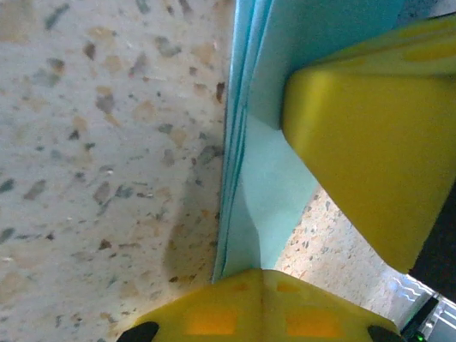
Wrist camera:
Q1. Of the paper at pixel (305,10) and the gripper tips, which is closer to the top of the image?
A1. the paper at pixel (305,10)

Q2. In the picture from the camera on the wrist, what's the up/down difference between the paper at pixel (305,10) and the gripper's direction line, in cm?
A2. 7.0 centimeters up

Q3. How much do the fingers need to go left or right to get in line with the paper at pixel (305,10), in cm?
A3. 0.8 centimeters right

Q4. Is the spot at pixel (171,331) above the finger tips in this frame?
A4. no

